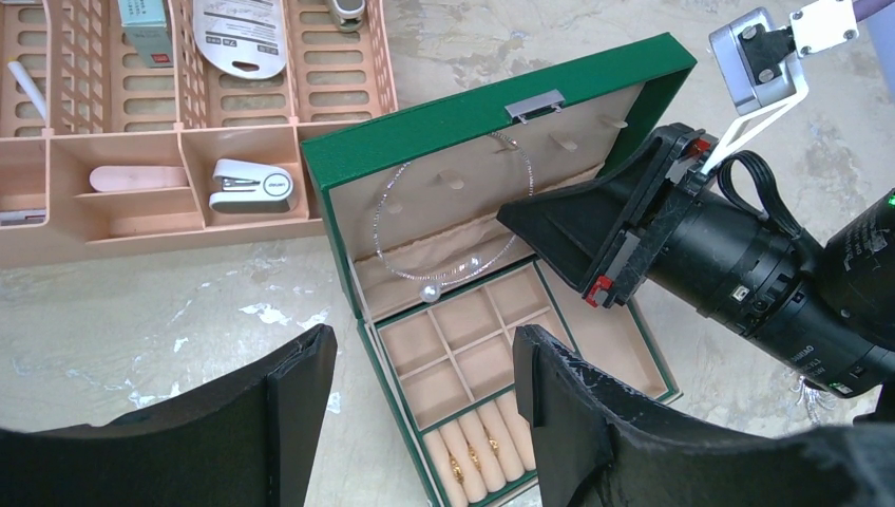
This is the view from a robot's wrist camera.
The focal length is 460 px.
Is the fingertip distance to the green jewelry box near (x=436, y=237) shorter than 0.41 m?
yes
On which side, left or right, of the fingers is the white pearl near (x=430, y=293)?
left
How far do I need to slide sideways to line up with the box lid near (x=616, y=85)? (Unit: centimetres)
right by 9.7 cm
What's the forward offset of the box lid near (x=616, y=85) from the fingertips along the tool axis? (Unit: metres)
approx. 0.154 m
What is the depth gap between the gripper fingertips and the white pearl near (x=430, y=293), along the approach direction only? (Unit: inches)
approx. 5.4 in
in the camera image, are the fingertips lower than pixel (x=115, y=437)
no
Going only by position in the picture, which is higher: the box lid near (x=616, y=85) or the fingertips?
the box lid near (x=616, y=85)
